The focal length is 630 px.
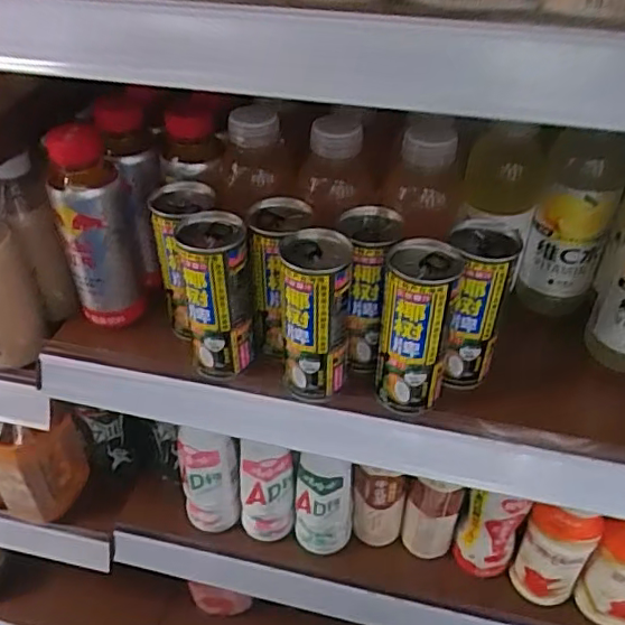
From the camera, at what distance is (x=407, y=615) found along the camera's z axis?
0.683 m

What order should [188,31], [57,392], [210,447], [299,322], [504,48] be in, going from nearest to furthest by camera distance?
[504,48] < [188,31] < [299,322] < [57,392] < [210,447]

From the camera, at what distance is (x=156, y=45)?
32.5 centimetres

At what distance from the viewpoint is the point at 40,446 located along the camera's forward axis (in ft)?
2.377

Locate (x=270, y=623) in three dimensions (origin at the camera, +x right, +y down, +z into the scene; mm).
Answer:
(-64, 474, 955)

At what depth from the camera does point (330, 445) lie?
0.507 metres

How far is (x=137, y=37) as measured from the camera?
328 mm

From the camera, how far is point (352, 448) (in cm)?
50.4

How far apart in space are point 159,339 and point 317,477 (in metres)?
0.215

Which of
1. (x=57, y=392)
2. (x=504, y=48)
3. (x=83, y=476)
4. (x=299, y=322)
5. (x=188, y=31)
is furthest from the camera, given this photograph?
(x=83, y=476)

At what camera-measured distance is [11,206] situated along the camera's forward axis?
0.594 meters

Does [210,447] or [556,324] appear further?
[210,447]

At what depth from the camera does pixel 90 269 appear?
0.535 metres

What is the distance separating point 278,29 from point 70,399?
387mm

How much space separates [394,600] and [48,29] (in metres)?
0.628

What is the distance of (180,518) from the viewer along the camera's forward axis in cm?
75.2

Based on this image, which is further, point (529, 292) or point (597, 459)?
point (529, 292)

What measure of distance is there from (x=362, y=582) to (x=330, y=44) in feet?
1.938

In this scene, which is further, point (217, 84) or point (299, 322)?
point (299, 322)

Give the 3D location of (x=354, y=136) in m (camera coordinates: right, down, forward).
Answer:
(0.031, -0.129, 0.459)

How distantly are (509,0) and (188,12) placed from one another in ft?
0.515

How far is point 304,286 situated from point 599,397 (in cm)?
28.2

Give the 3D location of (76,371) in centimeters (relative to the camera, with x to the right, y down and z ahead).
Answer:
(-20.6, 5.1, 54.8)
